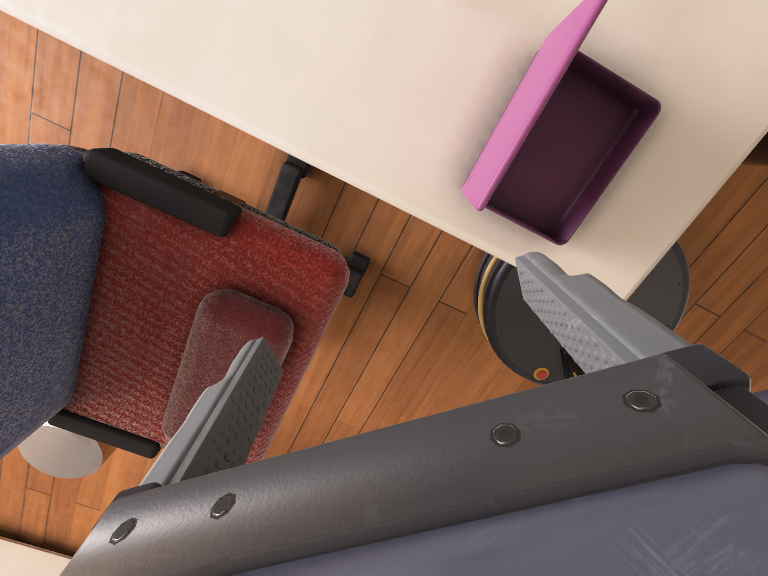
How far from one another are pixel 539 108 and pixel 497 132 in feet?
0.327

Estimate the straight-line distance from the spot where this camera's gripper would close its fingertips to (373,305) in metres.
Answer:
1.189

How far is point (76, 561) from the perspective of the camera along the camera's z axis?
0.064 metres

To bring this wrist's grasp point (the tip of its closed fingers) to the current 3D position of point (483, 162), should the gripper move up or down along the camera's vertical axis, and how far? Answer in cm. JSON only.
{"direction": "up", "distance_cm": 12.6}

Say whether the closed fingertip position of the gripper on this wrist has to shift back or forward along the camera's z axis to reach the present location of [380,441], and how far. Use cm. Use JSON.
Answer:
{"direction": "back", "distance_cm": 9.1}

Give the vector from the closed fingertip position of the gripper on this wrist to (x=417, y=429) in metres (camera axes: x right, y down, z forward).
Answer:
(0.003, 0.012, -0.092)

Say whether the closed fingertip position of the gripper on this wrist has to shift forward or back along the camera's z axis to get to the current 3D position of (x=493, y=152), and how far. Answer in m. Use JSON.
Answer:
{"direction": "forward", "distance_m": 0.145}

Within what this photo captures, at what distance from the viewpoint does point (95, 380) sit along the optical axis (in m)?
0.722

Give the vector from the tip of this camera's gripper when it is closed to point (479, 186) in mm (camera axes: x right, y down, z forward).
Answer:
(73, -94, 132)

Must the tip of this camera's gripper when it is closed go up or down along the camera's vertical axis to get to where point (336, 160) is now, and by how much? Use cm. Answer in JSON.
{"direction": "up", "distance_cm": 15.8}

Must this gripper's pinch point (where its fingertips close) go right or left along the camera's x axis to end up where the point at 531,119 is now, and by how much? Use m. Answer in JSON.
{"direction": "right", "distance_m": 0.094}

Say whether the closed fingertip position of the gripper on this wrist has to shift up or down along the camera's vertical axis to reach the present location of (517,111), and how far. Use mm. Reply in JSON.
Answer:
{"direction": "up", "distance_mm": 153}

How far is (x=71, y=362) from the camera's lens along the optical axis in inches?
26.78

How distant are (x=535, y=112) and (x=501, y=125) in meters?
0.098

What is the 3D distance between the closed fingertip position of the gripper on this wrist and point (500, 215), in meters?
0.281

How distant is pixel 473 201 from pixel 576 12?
0.472 ft

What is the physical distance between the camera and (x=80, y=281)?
1.977ft

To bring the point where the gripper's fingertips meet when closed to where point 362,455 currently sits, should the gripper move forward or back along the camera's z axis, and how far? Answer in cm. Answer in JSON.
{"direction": "back", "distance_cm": 9.3}

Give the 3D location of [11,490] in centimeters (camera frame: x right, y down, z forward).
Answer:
(-184.7, 100.4, 178.1)

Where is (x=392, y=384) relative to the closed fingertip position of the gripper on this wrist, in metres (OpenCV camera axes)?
(0.032, 0.385, 1.326)
